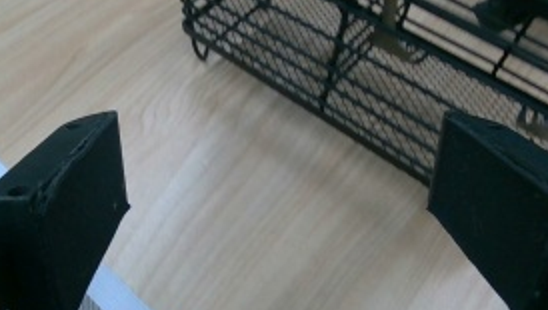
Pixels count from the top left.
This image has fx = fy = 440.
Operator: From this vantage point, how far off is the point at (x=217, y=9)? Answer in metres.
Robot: about 0.280 m
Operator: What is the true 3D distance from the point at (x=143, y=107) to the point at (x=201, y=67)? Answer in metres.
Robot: about 0.045 m
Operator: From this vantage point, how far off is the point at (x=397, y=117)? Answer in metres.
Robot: about 0.258 m
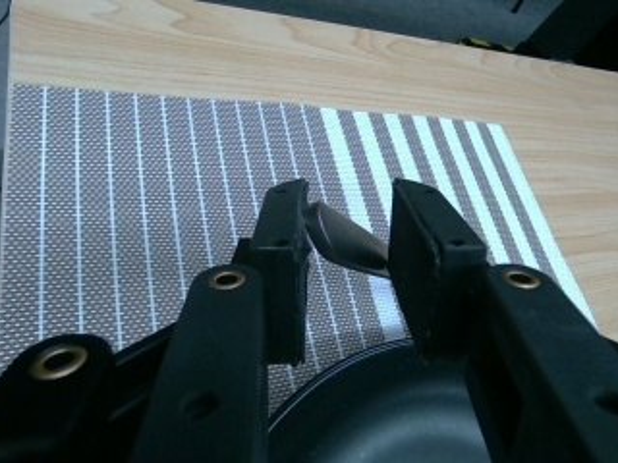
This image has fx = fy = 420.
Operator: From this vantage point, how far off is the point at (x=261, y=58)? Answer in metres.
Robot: about 0.254 m
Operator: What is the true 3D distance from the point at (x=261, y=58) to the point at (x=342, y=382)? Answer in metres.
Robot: about 0.193 m
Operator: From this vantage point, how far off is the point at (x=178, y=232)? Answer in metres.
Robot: about 0.189 m
